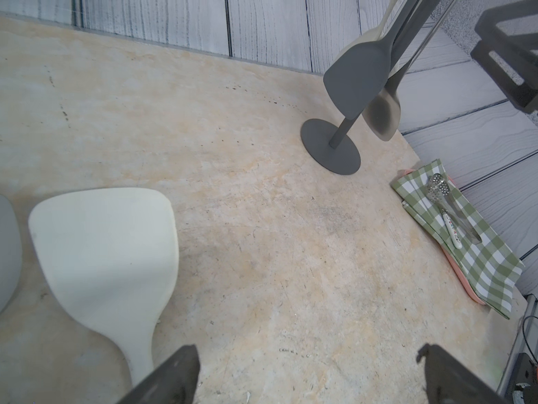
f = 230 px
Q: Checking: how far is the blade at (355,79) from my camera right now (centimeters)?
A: Around 33.3 cm
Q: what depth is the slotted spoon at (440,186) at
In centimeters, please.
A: Around 53.6 cm
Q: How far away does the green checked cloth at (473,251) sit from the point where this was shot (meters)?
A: Around 0.515 m
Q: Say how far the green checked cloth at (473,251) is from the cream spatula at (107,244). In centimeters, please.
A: Around 63.4 cm
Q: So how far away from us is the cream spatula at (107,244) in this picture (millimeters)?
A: Around 207 mm
